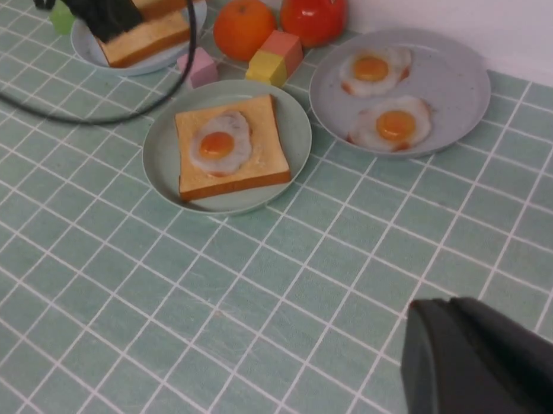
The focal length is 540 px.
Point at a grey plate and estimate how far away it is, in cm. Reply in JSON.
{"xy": [448, 80], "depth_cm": 59.3}
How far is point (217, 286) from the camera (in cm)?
51.2
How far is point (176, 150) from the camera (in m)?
0.613
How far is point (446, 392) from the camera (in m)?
0.082
